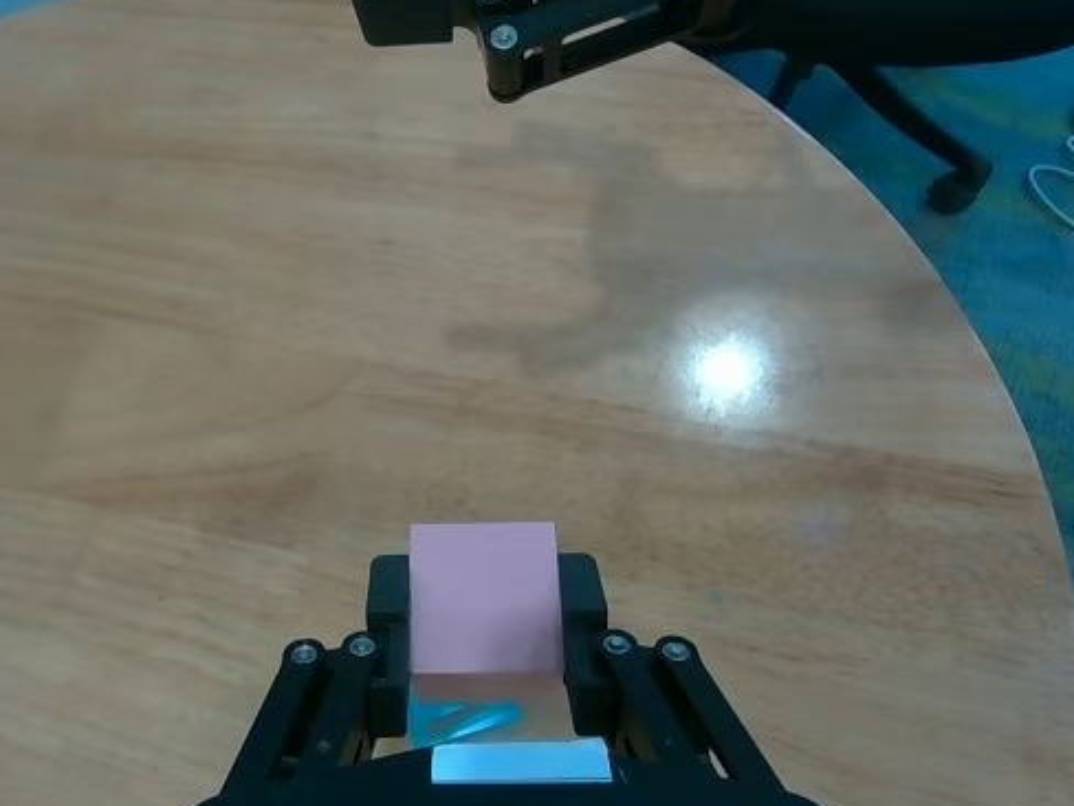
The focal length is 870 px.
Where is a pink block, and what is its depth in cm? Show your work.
Location: (487, 602)
Edges: (412, 597), (560, 597)
Apparent span = 560 - 412 = 148 px
True span: about 2.9 cm
Depth = focal length * true span / apparent span = 870 * 2.9 / 148 = 17.0 cm
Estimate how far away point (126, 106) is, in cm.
40.4
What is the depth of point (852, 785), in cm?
23.8
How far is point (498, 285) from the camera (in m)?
0.335
